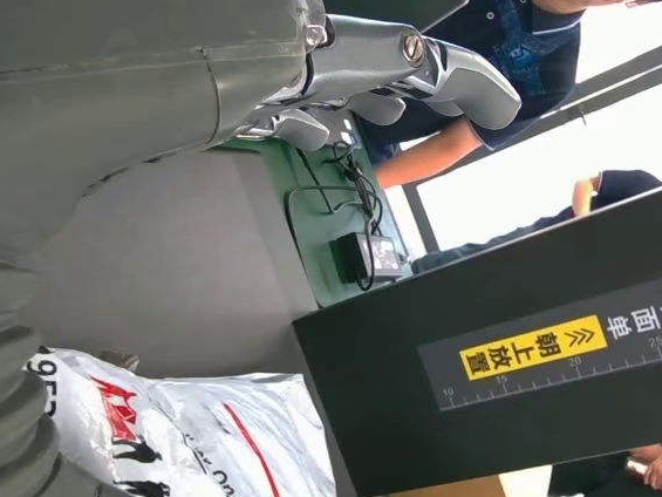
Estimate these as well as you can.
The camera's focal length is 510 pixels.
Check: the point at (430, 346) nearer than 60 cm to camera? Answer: yes
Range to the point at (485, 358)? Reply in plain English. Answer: 34.0 cm from the camera.
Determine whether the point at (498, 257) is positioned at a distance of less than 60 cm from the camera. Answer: yes
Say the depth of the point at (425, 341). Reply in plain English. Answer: Close to 35.8 cm.
